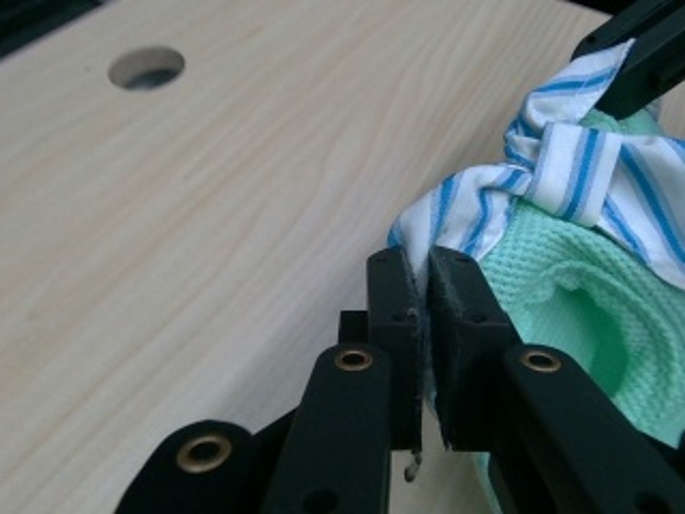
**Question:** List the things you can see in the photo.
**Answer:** Black grippers, striped cloth, light green textured item, wooden table with a hole

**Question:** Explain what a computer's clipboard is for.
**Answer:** It temporarily holds copied or cut content so that it can be pasted somewhere else.

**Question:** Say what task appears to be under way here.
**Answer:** Two black grippers seem to be tying a striped cloth around a light green textured item.

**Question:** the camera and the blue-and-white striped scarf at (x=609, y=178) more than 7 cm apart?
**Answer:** yes

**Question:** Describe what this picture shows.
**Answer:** A black gripper holds one end of a knotted blue-and-white striped cloth around a light green textured item on a pale wooden table, with another black gripper at the upper right.

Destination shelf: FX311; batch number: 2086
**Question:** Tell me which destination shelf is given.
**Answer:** The destination shelf is FX311.

